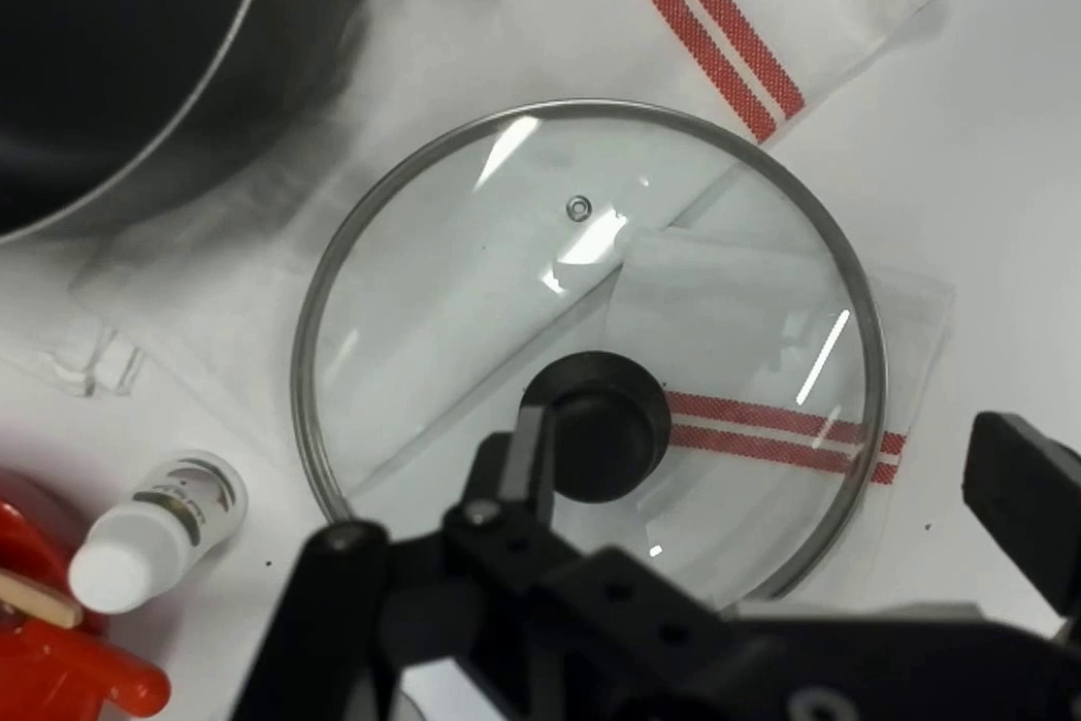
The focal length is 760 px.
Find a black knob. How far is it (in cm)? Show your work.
Location: (601, 394)
Endpoints: (576, 353), (629, 492)
Span in pixels = sqrt((629 - 576)^2 + (492 - 353)^2) = 149 px
Actual span ≈ 5.7 cm
Distance from the camera = focal length * actual span / span in pixels = 760 * 5.7 / 149 = 29.1 cm
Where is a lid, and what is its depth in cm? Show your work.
Location: (588, 227)
Endpoints: (314, 279), (883, 396)
Span in pixels = sqrt((883 - 314)^2 + (396 - 279)^2) = 581 px
Actual span ≈ 24.3 cm
Distance from the camera = focal length * actual span / span in pixels = 760 * 24.3 / 581 = 31.8 cm
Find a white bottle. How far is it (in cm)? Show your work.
Location: (157, 531)
Endpoints: (125, 500), (187, 570)
Span in pixels = sqrt((187 - 125)^2 + (570 - 500)^2) = 94 px
Actual span ≈ 3.5 cm
Distance from the camera = focal length * actual span / span in pixels = 760 * 3.5 / 94 = 28.3 cm
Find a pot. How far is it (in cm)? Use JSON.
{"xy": [134, 79], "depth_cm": 29.2}
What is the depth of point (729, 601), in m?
0.356
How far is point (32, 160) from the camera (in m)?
0.297
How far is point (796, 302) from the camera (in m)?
0.321
